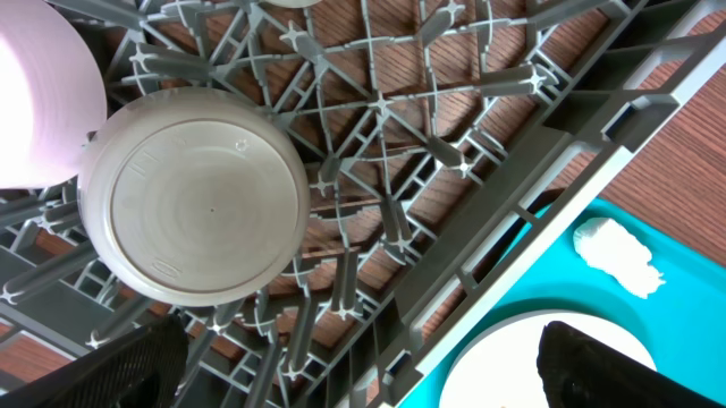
1. How far does the TCP still need to travel forward to reach the level of the pink bowl at x=33, y=92?
A: 7.2 inches
B: 10.7 inches
C: 15.9 inches
D: 4.9 inches
D
2. wrist view, how much up or down to line the jaws with the pink bowl at x=33, y=92?
A: up by 1.6 inches
B: down by 1.6 inches
A
3. To point the jaws dead-on at the grey-blue bowl at x=194, y=198, how much should they move horizontally and vertically in the gripper's own frame?
A: left by 3.1 inches, then up by 0.0 inches
B: right by 3.1 inches, then up by 0.0 inches
A
4. From the jaws, how far left or right is the pink bowl at x=33, y=92?
A: left by 6.7 inches
B: right by 6.7 inches
A
